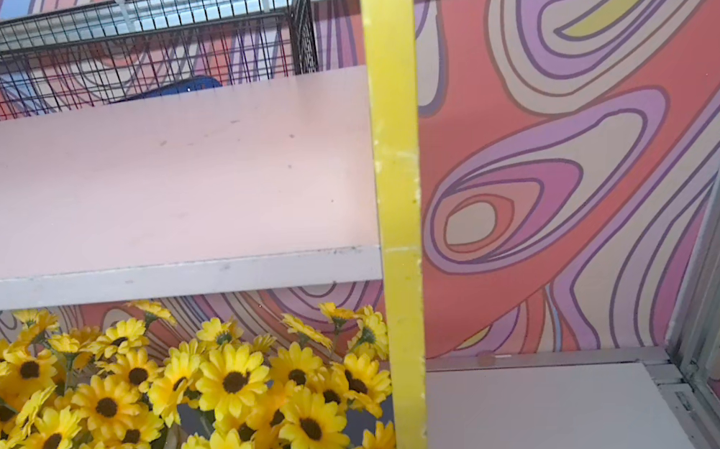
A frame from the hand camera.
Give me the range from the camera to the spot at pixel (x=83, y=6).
That's 43.7 cm.
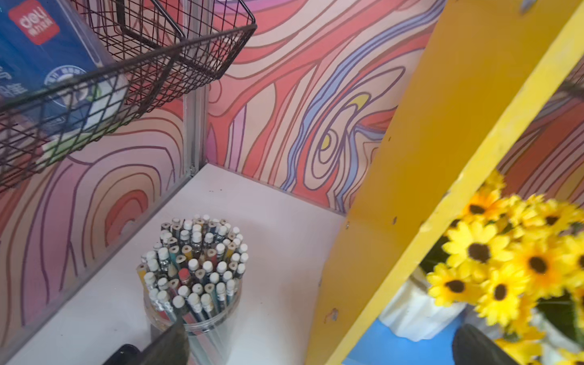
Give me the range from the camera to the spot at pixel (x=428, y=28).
That's 41.8 cm.
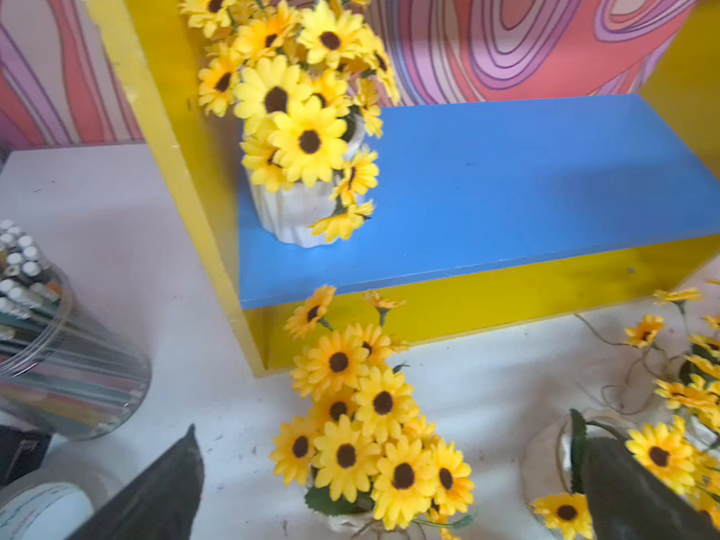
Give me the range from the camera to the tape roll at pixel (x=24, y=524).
That's 33.5 cm.
